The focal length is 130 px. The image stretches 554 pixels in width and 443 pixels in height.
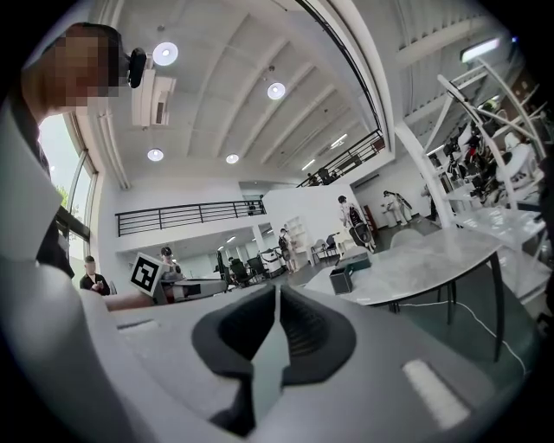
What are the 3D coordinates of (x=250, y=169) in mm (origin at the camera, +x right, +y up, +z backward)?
(-1579, 2989, -7226)

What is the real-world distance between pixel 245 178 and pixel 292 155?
3.344 m

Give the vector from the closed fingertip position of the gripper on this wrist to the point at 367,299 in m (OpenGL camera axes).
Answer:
(0.411, -0.305, -0.358)

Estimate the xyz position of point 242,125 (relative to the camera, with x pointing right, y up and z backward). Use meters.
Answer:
(-1.584, 4.337, -5.048)

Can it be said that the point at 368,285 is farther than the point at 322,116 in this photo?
No

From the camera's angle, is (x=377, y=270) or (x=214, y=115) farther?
(x=214, y=115)

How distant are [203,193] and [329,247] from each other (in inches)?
217.96

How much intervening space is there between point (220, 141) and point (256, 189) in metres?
3.284

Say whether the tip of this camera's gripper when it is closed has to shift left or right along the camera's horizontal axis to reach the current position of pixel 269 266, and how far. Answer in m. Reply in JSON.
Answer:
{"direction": "left", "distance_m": 0.309}

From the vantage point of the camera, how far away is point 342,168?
17.895 ft

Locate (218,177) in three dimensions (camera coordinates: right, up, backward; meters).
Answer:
(-2.896, 2.087, -5.903)

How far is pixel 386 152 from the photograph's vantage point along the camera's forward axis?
3758 mm

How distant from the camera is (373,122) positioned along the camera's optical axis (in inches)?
197.53

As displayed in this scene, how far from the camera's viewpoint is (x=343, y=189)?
3.955m

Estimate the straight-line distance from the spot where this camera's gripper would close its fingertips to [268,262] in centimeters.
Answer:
514.7

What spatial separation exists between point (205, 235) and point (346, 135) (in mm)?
9553

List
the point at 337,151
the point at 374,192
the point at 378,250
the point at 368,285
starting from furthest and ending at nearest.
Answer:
the point at 337,151, the point at 374,192, the point at 378,250, the point at 368,285

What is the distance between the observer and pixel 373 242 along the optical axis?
3.386 meters

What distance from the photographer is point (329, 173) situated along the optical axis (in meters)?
6.144

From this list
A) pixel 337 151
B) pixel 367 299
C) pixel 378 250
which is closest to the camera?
pixel 367 299

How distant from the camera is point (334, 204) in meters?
4.190

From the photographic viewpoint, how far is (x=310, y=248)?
4.627 meters

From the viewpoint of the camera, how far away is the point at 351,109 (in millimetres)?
5181

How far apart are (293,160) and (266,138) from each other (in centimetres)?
274.2

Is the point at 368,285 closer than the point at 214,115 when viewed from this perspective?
Yes

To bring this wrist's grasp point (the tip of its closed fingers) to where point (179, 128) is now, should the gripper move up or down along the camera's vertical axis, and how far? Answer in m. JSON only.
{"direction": "up", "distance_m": 3.592}

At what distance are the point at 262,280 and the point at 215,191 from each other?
4418mm
